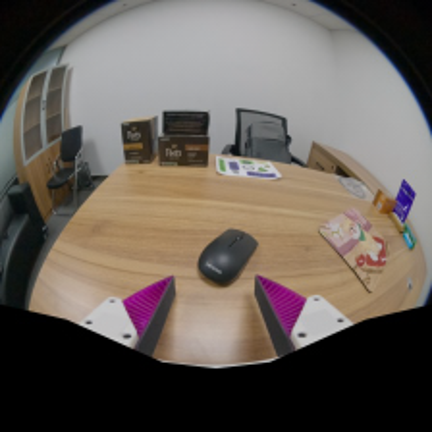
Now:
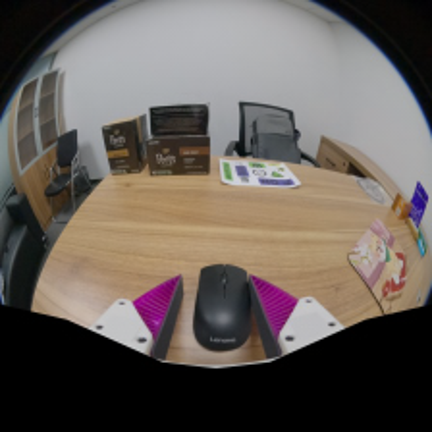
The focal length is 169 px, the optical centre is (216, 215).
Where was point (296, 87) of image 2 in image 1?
[291, 95]
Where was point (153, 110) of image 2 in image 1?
[166, 114]
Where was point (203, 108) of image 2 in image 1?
[205, 115]
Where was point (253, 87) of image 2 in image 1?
[251, 95]
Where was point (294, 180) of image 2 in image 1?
[276, 174]
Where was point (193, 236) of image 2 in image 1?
[194, 205]
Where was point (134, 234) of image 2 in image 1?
[148, 203]
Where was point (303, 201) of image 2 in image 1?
[282, 189]
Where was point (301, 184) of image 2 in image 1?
[282, 177]
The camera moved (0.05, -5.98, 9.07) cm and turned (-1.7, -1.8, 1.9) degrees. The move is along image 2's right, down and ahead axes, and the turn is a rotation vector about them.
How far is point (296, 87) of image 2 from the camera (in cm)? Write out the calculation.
Same point in image 1: (291, 95)
Lens distortion: too large to triangulate
Depth by eye ≈ 107.4 cm
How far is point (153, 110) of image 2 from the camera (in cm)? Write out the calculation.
Same point in image 1: (166, 114)
Lens distortion: too large to triangulate
Depth by eye ≈ 29.8 cm
